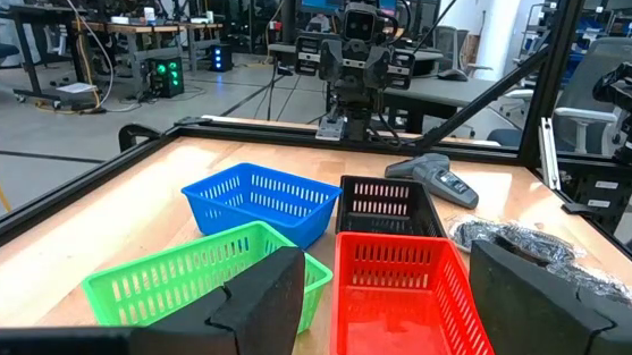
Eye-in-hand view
Question: Is the blue basket at (249,194) leftwards compared to the claw?
Answer: Yes

Question: Please say if the green basket at (137,292) is on the left or right of the tool. Tell me briefly.
Answer: Going by the photo, left.

Question: Project the fingertip-to-green basket at (137,292) vector onto the approach axis: how long is it, in metres? Roughly is fine. Tell me briefly.
Answer: 0.15 metres along the approach axis.

Question: The blue basket at (249,194): still ahead of the fingertips after they advance 0.58 metres in the direction they face?
Answer: No

